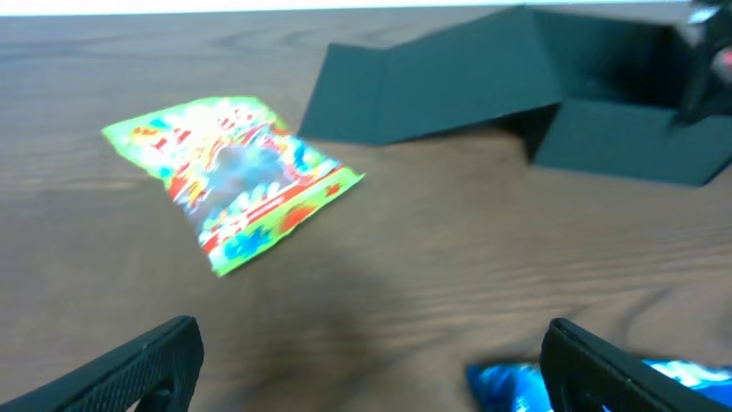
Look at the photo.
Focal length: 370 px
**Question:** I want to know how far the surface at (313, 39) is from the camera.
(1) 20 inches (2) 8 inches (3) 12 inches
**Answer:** 1

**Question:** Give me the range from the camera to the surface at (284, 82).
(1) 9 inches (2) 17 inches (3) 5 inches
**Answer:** 2

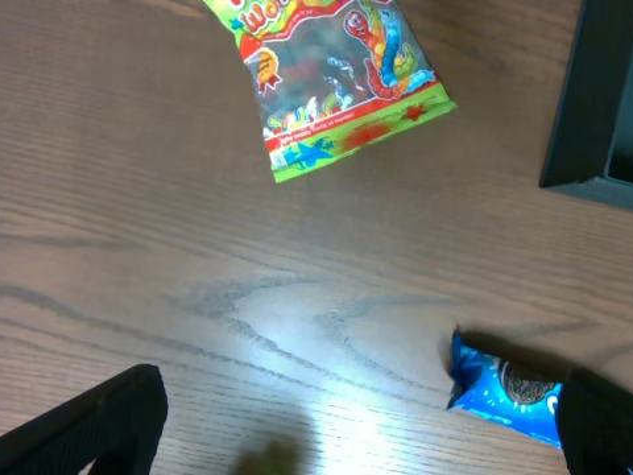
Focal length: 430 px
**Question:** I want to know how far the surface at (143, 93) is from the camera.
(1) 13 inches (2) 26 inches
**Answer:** 1

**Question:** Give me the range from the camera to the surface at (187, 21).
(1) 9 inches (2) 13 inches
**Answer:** 2

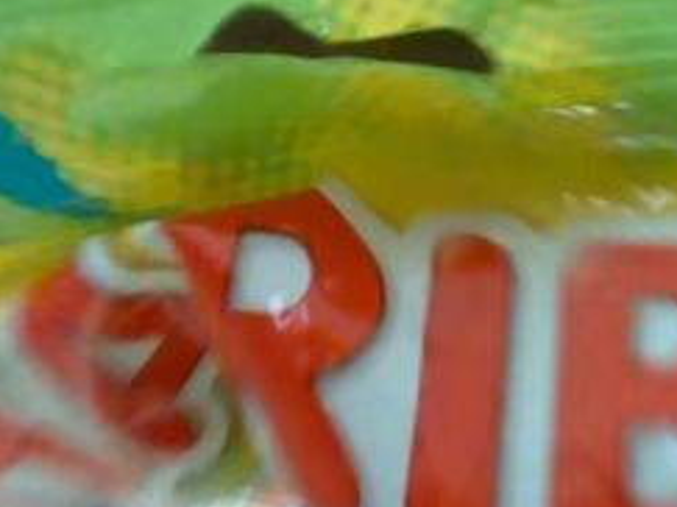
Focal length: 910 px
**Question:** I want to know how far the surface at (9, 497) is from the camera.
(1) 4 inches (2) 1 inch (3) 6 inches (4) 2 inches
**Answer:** 3

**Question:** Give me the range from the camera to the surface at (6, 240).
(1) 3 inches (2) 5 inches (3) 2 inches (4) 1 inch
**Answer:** 2

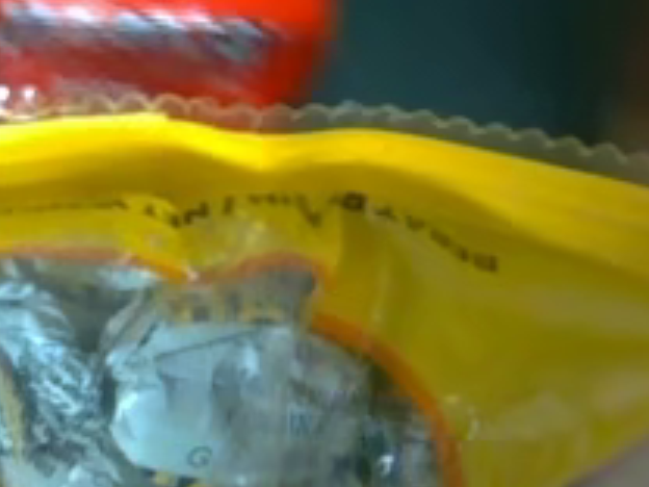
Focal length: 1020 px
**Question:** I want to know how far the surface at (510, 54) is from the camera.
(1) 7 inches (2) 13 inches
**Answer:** 2

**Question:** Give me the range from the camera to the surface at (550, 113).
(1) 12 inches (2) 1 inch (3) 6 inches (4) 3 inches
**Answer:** 1

